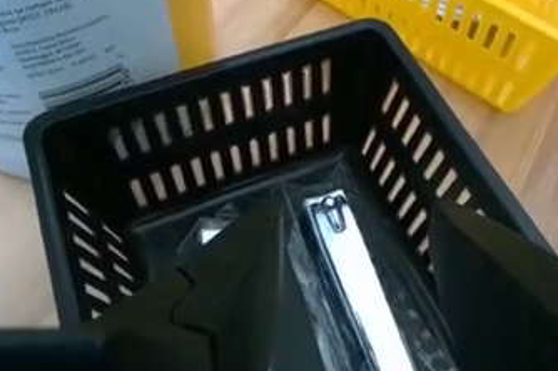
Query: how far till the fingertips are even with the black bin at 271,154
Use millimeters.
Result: 87mm
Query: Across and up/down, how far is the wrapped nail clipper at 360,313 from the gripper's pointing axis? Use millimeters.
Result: right 5mm, down 52mm
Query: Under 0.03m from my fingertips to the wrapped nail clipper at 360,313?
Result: nope
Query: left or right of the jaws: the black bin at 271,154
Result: left
